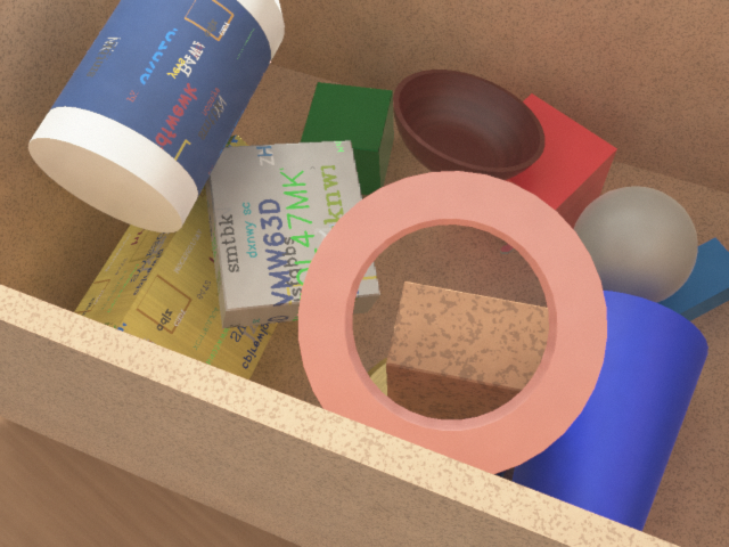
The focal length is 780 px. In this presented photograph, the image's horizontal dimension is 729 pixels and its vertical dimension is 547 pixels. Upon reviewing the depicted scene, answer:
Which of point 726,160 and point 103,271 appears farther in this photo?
point 726,160

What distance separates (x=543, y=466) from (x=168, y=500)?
0.652 ft

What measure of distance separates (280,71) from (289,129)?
53 millimetres

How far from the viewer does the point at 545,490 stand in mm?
341

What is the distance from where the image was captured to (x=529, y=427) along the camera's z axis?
276 millimetres

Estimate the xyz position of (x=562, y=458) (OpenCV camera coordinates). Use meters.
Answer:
(0.087, 0.081, 0.344)

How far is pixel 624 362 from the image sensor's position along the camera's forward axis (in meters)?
0.355

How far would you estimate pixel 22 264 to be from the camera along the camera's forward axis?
398 mm

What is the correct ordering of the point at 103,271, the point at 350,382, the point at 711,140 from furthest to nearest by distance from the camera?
1. the point at 711,140
2. the point at 103,271
3. the point at 350,382

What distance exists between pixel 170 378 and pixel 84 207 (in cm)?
25.3

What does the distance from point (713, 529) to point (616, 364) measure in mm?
112

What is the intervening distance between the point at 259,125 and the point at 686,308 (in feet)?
0.961

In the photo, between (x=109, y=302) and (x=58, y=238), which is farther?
(x=58, y=238)

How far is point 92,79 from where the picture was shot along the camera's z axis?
1.010ft

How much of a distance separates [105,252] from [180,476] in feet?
0.551

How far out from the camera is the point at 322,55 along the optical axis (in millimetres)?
527

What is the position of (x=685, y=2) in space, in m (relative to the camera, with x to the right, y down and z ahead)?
(0.158, -0.134, 0.387)

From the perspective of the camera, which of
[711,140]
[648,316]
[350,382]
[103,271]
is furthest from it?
[711,140]

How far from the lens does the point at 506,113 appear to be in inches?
17.01

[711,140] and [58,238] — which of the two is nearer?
[58,238]

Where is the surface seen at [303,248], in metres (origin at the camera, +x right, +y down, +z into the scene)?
(-0.028, -0.011, 0.361)

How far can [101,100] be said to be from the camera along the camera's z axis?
30.2cm

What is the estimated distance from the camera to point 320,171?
0.377 m
